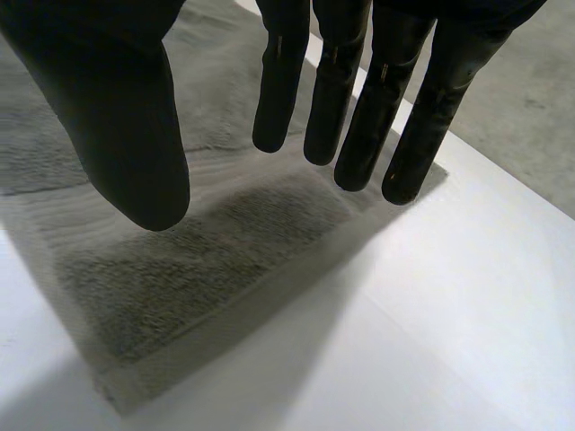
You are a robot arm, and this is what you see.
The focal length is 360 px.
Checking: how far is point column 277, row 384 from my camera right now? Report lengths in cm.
14.7 centimeters
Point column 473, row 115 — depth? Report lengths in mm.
620 millimeters
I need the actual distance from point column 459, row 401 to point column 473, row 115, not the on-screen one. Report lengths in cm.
57.0 centimeters
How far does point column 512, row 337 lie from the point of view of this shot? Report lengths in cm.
24.2 centimeters
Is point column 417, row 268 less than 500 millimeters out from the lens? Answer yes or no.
Yes
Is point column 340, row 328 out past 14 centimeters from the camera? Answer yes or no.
Yes
